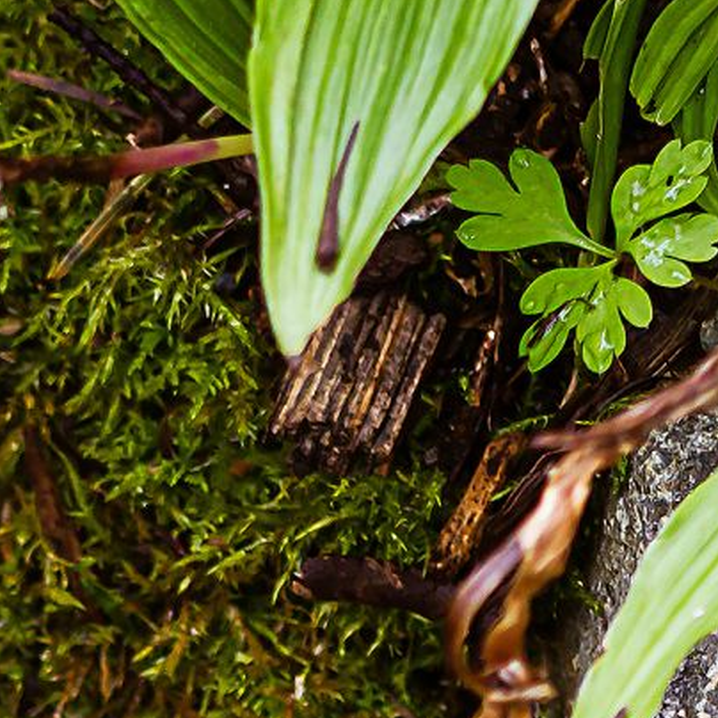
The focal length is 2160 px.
Question: Checking: how far is the decaying wood fragment near <358, 382> from the dark spot on leaf near <331, 208>?
(1) 6.6 cm
(2) 9.8 cm
(3) 4.5 cm
Answer: 2

Question: Checking: how far is the spot at <87, 690> from the spot at <379, 34>?
(1) 8.6 cm
(2) 16.5 cm
(3) 2.3 cm
(4) 4.5 cm
Answer: 2

Question: Checking: how far is the spot at <678, 336> from the spot at <470, 343>?
(1) 18.1 cm
(2) 4.2 cm
(3) 6.8 cm
(4) 11.1 cm
Answer: 2

Question: How much distance separates the camera from the spot at <379, 34>?
(1) 31.3 cm
(2) 46.8 cm
Answer: 1

Question: Tell me how far into the scene the decaying wood fragment near <358, 382> sits, measured from the camera.
(1) 39.2 cm
(2) 15.8 cm
(3) 24.9 cm
(4) 61.7 cm
Answer: 1

Question: Which one's nearer, the spot at <678, 336> or the dark spot on leaf near <331, 208>?
(1) the dark spot on leaf near <331, 208>
(2) the spot at <678, 336>
Answer: 1

Question: Tell me the distance from the viewpoint to the spot at <87, 690>.
(1) 63.9 cm
(2) 41.8 cm
Answer: 2

Question: What's the depth of the spot at <470, 343> in this frame?
(1) 39.9 cm
(2) 27.4 cm
Answer: 1

